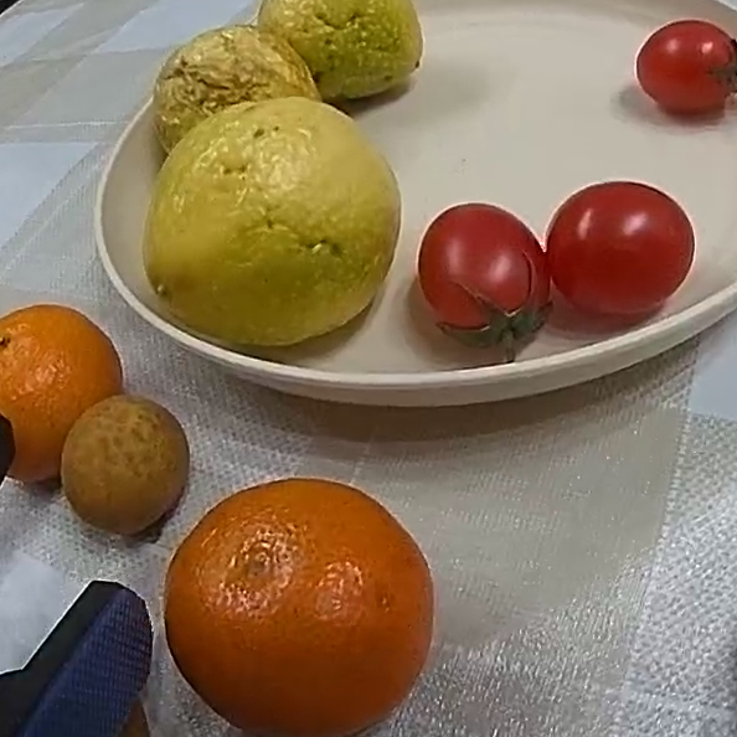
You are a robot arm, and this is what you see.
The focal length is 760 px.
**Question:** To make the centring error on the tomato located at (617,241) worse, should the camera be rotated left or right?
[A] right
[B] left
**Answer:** [B] left

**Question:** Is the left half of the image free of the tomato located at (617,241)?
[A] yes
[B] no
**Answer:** [A] yes

